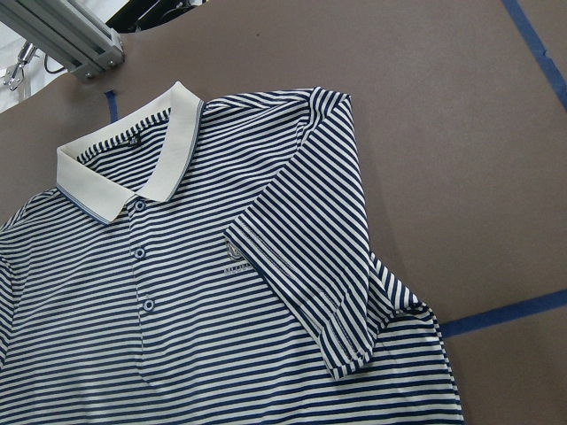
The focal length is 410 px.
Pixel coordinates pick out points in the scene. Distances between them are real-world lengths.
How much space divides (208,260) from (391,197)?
0.557ft

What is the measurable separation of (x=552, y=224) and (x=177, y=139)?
332 mm

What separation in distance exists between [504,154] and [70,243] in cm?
41.9

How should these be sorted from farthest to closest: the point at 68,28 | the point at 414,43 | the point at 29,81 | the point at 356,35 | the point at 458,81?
1. the point at 29,81
2. the point at 68,28
3. the point at 356,35
4. the point at 414,43
5. the point at 458,81

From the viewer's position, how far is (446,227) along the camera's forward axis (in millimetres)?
312

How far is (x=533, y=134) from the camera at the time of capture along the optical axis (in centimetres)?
30.8

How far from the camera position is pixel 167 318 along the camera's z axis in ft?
1.206

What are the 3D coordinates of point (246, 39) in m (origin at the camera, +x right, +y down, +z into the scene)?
(-0.040, -0.181, 0.430)

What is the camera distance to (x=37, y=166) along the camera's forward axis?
0.483 meters

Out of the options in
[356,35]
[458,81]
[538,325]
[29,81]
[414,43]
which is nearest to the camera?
[538,325]

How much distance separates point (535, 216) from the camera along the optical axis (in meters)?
0.293

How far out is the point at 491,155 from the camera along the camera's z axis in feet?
1.033

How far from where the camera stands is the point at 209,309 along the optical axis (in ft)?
1.172

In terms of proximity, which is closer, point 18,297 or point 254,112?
point 254,112

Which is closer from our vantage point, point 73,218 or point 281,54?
point 281,54

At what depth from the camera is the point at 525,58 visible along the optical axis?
326 mm

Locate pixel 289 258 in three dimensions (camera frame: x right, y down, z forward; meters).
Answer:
(0.004, 0.039, 0.339)

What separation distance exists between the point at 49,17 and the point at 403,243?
1.305 ft

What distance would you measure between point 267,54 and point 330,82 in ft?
0.260

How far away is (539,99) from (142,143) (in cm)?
36.9

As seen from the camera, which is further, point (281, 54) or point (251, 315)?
point (281, 54)

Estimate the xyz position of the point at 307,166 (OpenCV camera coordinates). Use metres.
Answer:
(0.020, -0.039, 0.357)

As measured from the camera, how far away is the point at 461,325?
0.290 metres
